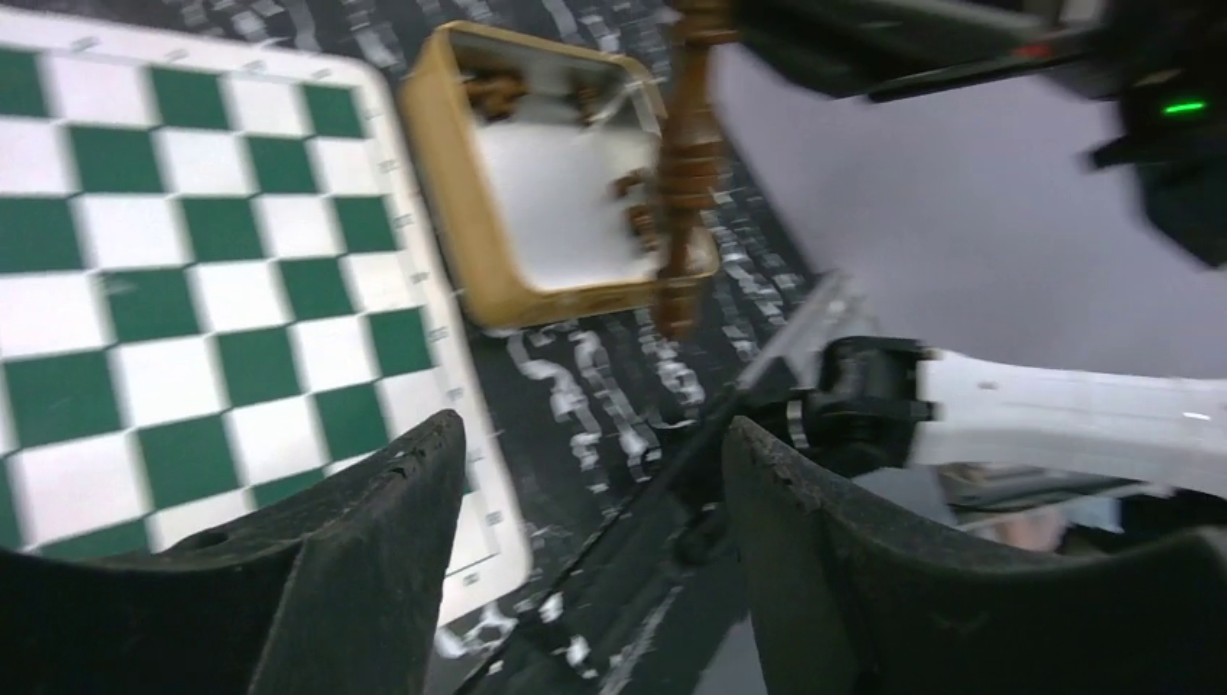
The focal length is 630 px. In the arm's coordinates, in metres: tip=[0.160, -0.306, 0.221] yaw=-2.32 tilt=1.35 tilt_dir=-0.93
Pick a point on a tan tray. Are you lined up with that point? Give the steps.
Tan tray: at (452, 203)
Going straight down, the gripper lands at: (331, 526)
Gap right in the picture: about 0.035 m
Gap up in the picture: about 0.193 m
Picture right, in the arm's axes = (cos(yaw), sin(yaw)) = (cos(-2.32), sin(-2.32)) = (-0.681, -0.732)
Picture up, in the arm's axes = (-sin(yaw), cos(yaw)) = (0.732, -0.681)
Move = gap right * picture right + gap up * picture up = 0.035 * (-0.681, -0.732) + 0.193 * (0.732, -0.681) = (0.117, -0.157) m
Goal = tip + move = (0.160, -0.306) + (0.117, -0.157) = (0.277, -0.463) m
Distance to move = sqrt(0.117^2 + (-0.157)^2) = 0.196 m
Lined up (within 0.02 m)? 0.196 >= 0.02, so no
